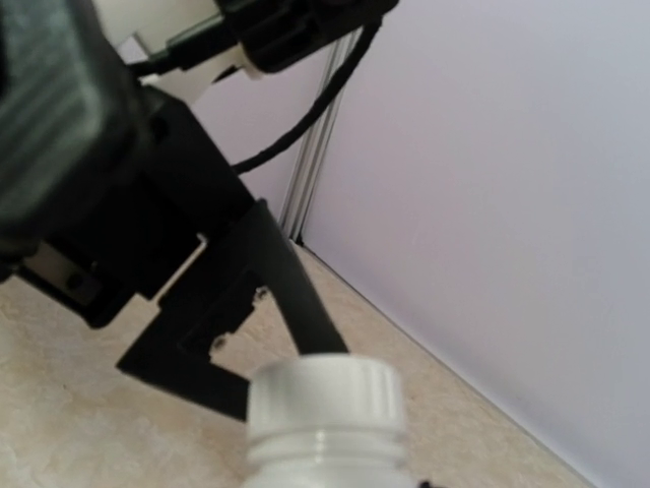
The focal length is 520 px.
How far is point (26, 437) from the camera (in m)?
0.373
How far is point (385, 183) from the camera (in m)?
0.788
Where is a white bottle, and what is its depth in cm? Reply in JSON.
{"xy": [328, 417], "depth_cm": 8.0}
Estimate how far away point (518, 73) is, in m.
0.611
